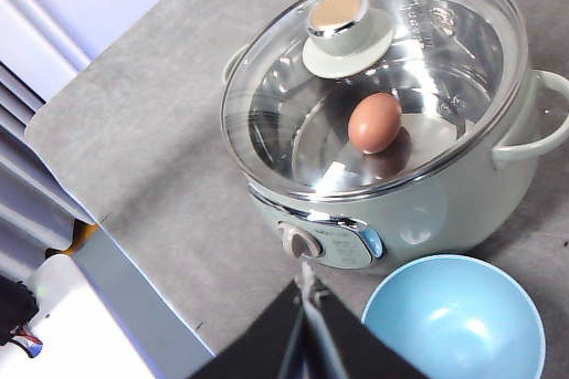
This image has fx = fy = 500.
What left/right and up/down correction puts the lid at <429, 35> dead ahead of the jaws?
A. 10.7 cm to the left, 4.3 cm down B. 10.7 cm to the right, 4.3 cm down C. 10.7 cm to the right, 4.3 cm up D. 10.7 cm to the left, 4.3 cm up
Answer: C. 10.7 cm to the right, 4.3 cm up
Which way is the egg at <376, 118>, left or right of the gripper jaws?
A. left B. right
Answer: B. right
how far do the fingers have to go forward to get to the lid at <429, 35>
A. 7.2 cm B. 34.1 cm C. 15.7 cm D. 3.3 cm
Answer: B. 34.1 cm
